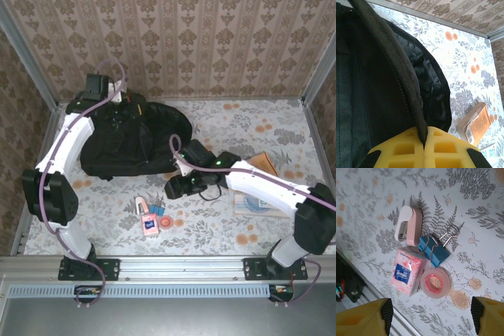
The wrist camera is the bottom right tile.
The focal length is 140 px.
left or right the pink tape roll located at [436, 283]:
right
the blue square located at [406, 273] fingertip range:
14.7 cm
